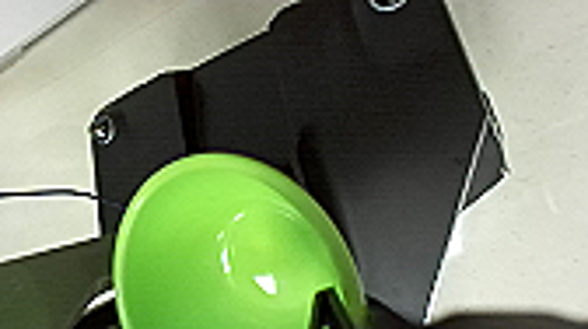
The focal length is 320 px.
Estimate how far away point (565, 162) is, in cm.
57.1
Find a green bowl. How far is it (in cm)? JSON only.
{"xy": [232, 250], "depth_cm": 18.0}
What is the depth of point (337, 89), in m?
0.423
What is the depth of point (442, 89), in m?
0.377
